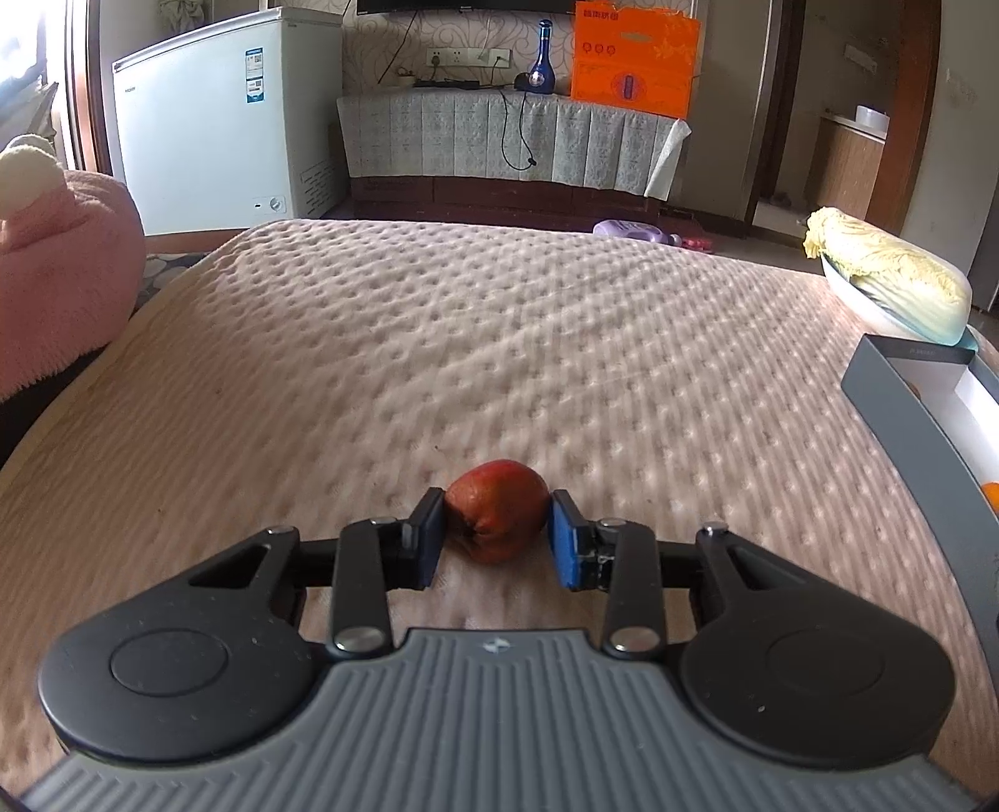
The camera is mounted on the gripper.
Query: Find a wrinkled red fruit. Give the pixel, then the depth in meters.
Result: (497, 520), 0.132 m
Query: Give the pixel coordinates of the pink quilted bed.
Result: (500, 350)
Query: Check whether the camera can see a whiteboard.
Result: No.
